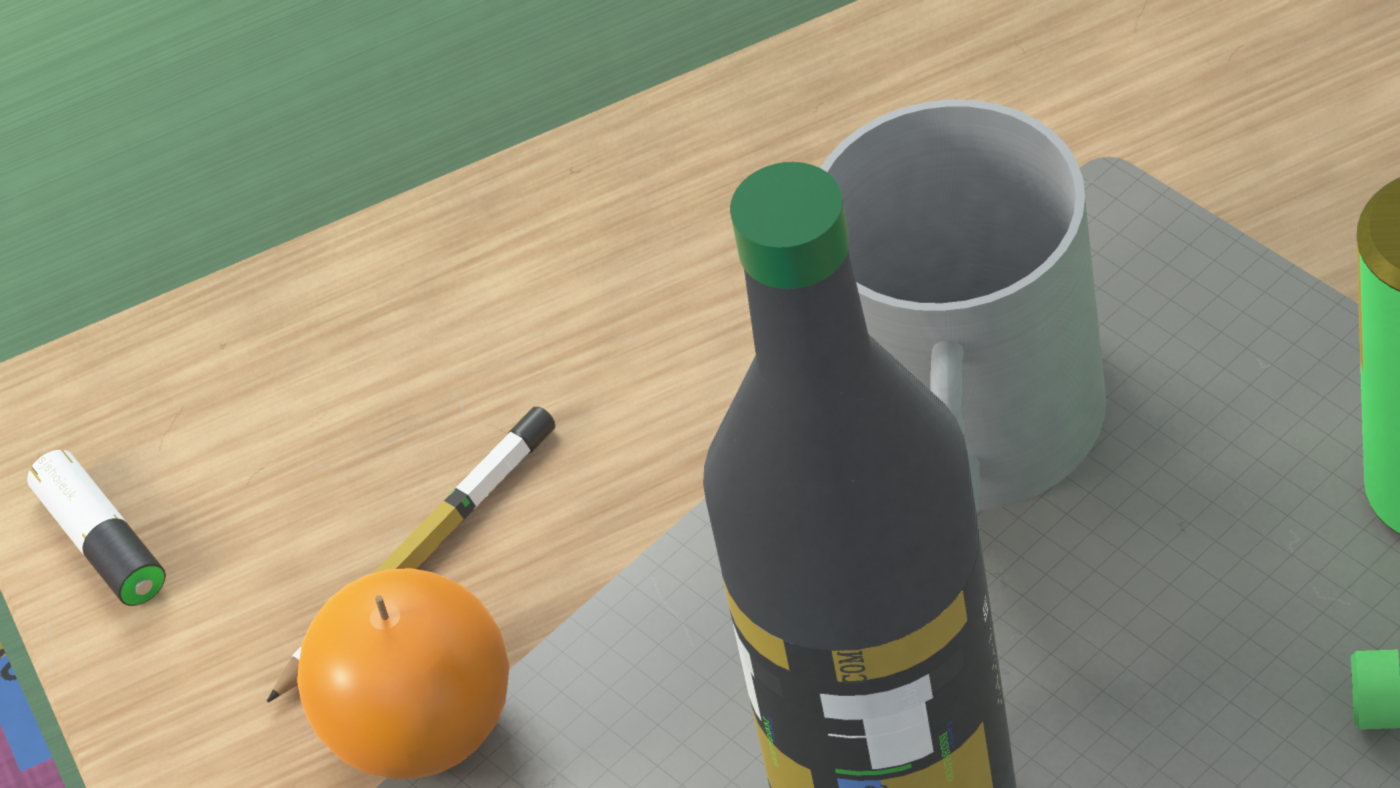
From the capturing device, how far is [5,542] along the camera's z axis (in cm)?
151.7

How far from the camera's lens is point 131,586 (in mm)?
1482

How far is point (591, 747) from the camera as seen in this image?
4.690 feet

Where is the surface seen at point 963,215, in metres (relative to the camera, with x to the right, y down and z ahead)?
(0.089, -0.060, 1.483)

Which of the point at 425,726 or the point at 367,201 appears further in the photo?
the point at 367,201

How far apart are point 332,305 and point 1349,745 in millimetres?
405

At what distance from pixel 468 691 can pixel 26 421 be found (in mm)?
242

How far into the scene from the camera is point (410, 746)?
4.571 feet

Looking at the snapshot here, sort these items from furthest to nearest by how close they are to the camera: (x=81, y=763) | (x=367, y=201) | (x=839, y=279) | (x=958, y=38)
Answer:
1. (x=367, y=201)
2. (x=958, y=38)
3. (x=81, y=763)
4. (x=839, y=279)

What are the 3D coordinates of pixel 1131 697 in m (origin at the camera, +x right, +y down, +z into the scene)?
(0.139, 0.098, 1.413)

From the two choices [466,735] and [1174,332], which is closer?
[466,735]

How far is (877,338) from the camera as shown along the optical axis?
1.409 metres

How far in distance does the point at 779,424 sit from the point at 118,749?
34.5cm

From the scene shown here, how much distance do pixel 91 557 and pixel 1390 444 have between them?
0.438 m

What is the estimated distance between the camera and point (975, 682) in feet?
4.257

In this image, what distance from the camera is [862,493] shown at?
3.989ft

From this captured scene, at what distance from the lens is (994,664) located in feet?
4.310
